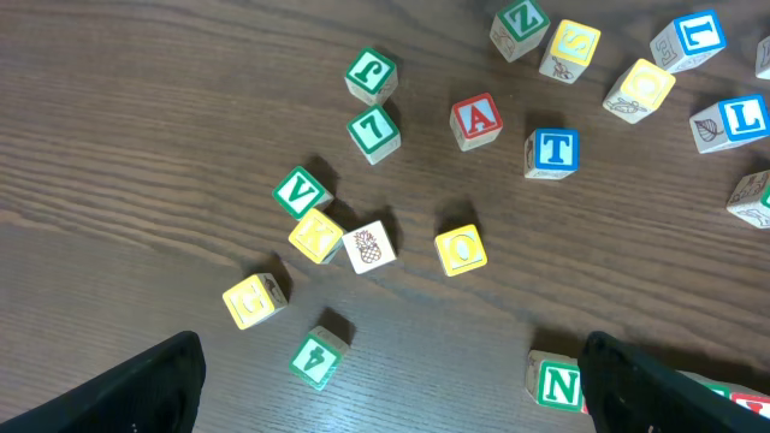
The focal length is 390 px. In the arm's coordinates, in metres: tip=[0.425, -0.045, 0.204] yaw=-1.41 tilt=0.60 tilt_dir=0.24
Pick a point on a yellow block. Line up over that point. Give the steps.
Yellow block: pixel (575, 36)
Spot straight below the gripper: (400, 299)
Offset right in the picture ≈ 0.129 m
Offset up in the picture ≈ 0.194 m
Picture right, in the arm's axes = (cos(yaw), sin(yaw)) = (cos(-1.41), sin(-1.41)) = (0.160, -0.987)
Picture up, in the arm's axes = (-sin(yaw), cos(yaw)) = (0.987, 0.160)
Move = offset right × picture right + offset up × picture up = 0.129 × (0.160, -0.987) + 0.194 × (0.987, 0.160) = (0.212, -0.096) m
New position = tip + move = (0.425, -0.045) + (0.212, -0.096) = (0.637, -0.141) m
Length of the move = √(0.212² + (-0.096)²) = 0.233 m
Lined up before the move (within 0.02 m)? 0.233 ≥ 0.02, so no
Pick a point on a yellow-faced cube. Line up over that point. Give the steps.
Yellow-faced cube: pixel (458, 244)
Spot straight below the gripper: (400, 299)
Offset right in the picture ≈ 0.041 m
Offset up in the picture ≈ 0.041 m
Picture right, in the arm's axes = (cos(yaw), sin(yaw)) = (cos(-1.41), sin(-1.41)) = (0.160, -0.987)
Picture up, in the arm's axes = (-sin(yaw), cos(yaw)) = (0.987, 0.160)
Move = offset right × picture right + offset up × picture up = 0.041 × (0.160, -0.987) + 0.041 × (0.987, 0.160) = (0.047, -0.034) m
New position = tip + move = (0.425, -0.045) + (0.047, -0.034) = (0.472, -0.079) m
Length of the move = √(0.047² + (-0.034)²) = 0.058 m
Lined up before the move (within 0.02 m)? 0.058 ≥ 0.02, so no
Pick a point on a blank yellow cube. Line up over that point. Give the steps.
Blank yellow cube: pixel (255, 300)
Spot straight below the gripper: (400, 299)
Offset right in the picture ≈ -0.103 m
Offset up in the picture ≈ 0.001 m
Picture right, in the arm's axes = (cos(yaw), sin(yaw)) = (cos(-1.41), sin(-1.41)) = (0.160, -0.987)
Picture up, in the arm's axes = (-sin(yaw), cos(yaw)) = (0.987, 0.160)
Move = offset right × picture right + offset up × picture up = -0.103 × (0.160, -0.987) + 0.001 × (0.987, 0.160) = (-0.015, 0.102) m
New position = tip + move = (0.425, -0.045) + (-0.015, 0.102) = (0.410, 0.057) m
Length of the move = √((-0.015)² + 0.102²) = 0.103 m
Lined up before the move (within 0.02 m)? 0.103 ≥ 0.02, so no
